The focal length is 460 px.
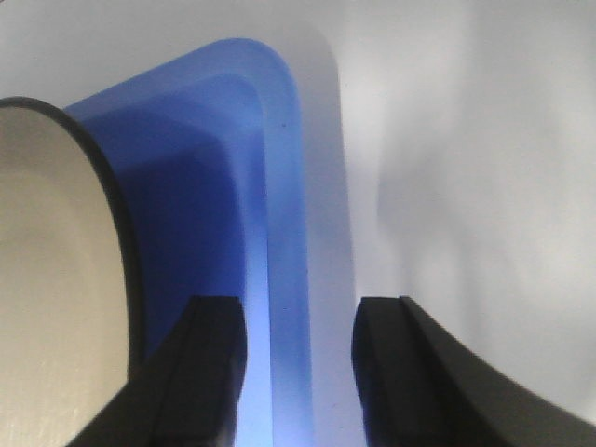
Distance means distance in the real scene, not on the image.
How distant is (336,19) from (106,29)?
0.425 ft

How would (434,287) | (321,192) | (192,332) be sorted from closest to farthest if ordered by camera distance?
(192,332) < (434,287) < (321,192)

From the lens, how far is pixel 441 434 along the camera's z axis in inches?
2.93

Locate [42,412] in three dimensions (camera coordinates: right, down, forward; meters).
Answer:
(-0.104, 0.083, 0.191)

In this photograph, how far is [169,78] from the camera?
0.627 ft

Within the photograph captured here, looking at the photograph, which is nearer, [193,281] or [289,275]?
[289,275]

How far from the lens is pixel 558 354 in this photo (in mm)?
133

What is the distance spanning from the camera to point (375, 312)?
0.108m

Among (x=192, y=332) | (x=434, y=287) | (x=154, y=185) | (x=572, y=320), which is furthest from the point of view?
(x=154, y=185)

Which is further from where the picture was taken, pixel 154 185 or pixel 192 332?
pixel 154 185

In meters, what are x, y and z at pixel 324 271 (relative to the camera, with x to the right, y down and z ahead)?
(0.010, 0.023, 0.174)

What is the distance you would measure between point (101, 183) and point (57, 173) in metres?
0.059

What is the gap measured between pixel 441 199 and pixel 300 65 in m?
0.082

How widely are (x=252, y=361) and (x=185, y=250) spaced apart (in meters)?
0.060

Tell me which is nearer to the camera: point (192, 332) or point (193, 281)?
point (192, 332)

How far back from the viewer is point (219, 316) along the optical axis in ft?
0.346

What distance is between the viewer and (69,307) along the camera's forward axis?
0.190 metres

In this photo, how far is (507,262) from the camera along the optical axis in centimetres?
14.5

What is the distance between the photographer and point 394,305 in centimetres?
11.0

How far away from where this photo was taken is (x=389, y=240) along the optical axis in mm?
165

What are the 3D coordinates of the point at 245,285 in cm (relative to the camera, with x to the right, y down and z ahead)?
(-2.1, 3.1, 18.8)

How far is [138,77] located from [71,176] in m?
0.053
